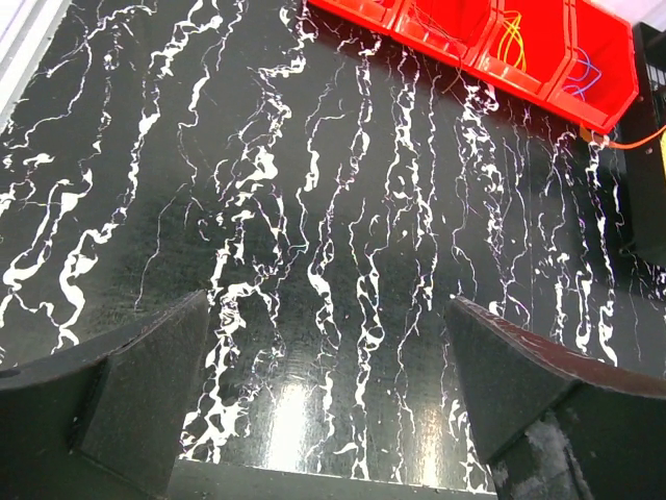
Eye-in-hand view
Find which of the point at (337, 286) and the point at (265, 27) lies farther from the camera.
It would be the point at (265, 27).
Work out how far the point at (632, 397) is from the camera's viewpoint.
6.1 centimeters or so.
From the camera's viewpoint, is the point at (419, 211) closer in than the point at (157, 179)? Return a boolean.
False
